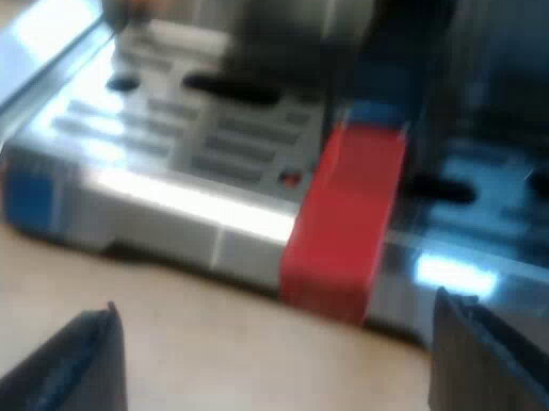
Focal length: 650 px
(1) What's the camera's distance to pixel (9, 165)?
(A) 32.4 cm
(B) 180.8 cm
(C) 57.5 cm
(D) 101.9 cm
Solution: A
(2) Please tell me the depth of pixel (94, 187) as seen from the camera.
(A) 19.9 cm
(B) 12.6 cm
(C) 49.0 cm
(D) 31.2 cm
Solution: D
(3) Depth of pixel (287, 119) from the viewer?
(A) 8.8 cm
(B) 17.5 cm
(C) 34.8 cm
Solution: C
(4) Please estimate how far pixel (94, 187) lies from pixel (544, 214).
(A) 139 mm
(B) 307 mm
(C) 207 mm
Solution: C
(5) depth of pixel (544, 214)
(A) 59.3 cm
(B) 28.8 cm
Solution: B
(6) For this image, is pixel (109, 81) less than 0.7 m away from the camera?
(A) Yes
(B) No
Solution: A
